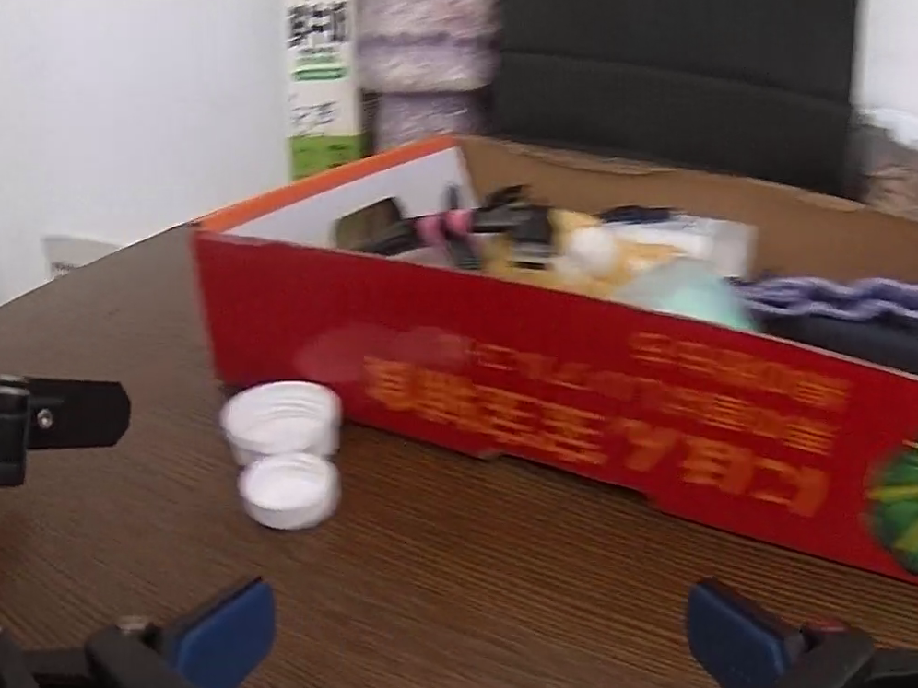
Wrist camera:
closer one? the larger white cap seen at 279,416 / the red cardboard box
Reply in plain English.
The larger white cap seen at 279,416 and the red cardboard box differ in depth, and the closer of them is the red cardboard box.
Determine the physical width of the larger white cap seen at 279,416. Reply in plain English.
The width of the larger white cap seen at 279,416 is 4.2 centimeters.
